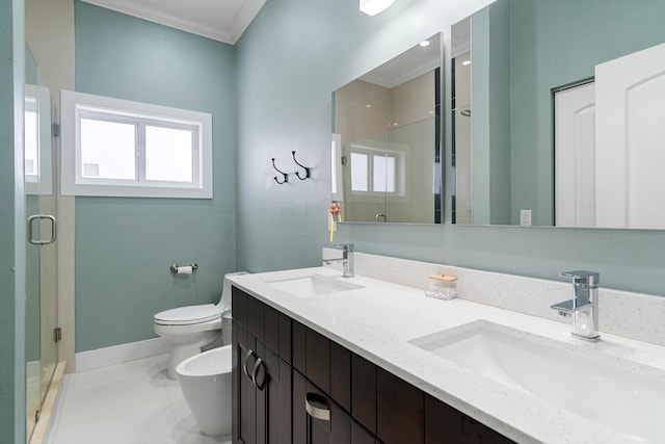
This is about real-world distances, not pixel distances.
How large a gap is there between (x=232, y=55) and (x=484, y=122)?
288 centimetres

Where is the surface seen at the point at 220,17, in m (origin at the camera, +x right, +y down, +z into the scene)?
(-0.97, -1.77, 2.84)

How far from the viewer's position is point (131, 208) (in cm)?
270

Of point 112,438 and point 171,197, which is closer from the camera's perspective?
point 112,438

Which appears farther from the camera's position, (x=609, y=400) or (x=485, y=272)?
(x=485, y=272)

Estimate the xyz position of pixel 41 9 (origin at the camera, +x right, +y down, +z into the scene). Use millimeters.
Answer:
(-2078, -1512, 2342)

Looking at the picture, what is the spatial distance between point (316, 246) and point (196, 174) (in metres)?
1.70

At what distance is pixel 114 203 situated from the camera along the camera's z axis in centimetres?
263

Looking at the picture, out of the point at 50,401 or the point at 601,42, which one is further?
the point at 50,401

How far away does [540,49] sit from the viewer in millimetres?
924

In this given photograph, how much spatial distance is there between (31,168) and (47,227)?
62cm

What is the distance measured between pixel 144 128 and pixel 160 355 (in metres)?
1.95

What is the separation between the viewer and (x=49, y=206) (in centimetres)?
221

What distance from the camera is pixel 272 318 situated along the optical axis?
111 cm

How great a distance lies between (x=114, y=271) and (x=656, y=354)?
3.10m

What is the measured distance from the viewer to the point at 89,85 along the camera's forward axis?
8.26 ft

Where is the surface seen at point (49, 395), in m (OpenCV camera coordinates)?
(-1.77, 1.08, 2.05)

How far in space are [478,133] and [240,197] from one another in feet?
7.83

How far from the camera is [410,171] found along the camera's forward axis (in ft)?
4.43

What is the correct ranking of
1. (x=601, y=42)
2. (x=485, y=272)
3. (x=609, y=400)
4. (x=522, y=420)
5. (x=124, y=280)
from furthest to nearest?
(x=124, y=280), (x=485, y=272), (x=601, y=42), (x=609, y=400), (x=522, y=420)

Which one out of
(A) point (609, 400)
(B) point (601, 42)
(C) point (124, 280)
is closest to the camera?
(A) point (609, 400)

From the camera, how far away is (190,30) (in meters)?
2.92

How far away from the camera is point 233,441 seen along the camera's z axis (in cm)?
154
